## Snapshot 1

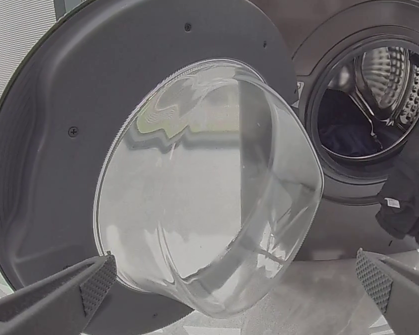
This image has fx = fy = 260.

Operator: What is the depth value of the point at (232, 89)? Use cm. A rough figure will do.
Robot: 27
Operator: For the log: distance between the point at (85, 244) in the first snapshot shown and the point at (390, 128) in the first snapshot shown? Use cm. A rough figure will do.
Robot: 73
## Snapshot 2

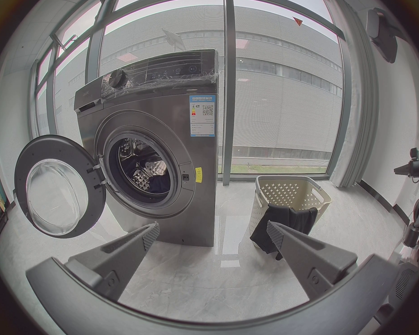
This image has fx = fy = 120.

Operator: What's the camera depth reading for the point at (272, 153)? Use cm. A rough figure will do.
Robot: 115
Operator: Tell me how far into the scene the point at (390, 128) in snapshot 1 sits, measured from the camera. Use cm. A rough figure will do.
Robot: 60
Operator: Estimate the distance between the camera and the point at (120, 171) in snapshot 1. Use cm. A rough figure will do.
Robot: 21
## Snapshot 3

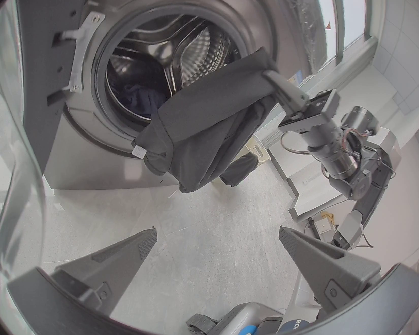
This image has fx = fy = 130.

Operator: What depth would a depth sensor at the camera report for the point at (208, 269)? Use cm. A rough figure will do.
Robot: 53
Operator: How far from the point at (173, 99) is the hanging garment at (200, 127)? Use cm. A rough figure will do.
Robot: 5
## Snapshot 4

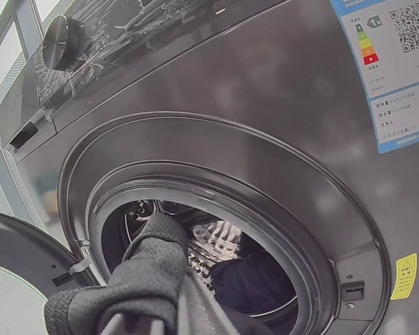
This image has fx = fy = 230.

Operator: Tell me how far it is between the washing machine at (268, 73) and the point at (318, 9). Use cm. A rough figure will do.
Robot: 5
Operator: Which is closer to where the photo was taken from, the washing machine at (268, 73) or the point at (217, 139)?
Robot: washing machine at (268, 73)
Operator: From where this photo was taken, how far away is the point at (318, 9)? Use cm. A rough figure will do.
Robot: 12
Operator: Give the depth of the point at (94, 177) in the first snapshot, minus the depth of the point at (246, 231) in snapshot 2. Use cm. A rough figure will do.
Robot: -47
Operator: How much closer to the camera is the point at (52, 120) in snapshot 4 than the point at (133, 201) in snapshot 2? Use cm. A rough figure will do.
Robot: 22
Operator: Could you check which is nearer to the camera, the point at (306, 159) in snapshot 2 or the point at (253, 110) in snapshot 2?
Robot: point at (253, 110) in snapshot 2
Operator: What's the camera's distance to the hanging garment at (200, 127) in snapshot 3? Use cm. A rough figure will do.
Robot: 18
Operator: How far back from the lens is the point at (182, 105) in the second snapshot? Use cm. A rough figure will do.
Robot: 28
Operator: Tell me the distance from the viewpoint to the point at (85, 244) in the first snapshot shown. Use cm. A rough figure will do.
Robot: 21
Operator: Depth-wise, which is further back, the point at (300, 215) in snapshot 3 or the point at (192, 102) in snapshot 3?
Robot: point at (300, 215) in snapshot 3
